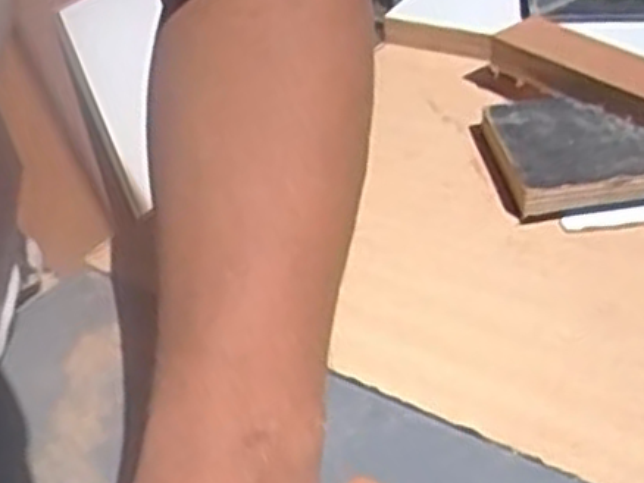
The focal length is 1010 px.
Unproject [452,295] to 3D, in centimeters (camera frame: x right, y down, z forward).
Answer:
(6.4, 2.7, 49.7)

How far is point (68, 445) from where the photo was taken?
441 millimetres

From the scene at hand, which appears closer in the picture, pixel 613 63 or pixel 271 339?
pixel 271 339

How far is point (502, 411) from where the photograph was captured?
0.43m

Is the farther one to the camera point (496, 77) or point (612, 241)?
point (496, 77)

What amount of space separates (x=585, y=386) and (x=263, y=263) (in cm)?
17.5

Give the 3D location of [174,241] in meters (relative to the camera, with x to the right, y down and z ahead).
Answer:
(-0.052, 0.000, 0.358)

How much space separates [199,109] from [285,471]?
136 millimetres

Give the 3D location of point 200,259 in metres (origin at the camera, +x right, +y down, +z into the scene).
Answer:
(-0.041, 0.006, 0.346)

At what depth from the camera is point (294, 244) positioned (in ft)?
1.15

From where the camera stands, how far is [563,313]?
0.48m

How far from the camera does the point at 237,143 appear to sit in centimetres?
36.1

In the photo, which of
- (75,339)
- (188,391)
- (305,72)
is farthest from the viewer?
(75,339)

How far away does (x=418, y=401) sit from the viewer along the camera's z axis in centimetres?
44.1

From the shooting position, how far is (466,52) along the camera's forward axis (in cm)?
66.9

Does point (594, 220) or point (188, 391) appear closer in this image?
point (188, 391)

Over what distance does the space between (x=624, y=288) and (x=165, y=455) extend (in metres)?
0.27

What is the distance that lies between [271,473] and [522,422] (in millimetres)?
151

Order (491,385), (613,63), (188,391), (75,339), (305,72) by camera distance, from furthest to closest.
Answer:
(613,63) > (75,339) > (491,385) > (305,72) > (188,391)

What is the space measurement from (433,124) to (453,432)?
0.26 m

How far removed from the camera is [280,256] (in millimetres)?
345

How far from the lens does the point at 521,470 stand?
15.85 inches

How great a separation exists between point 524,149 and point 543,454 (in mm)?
200
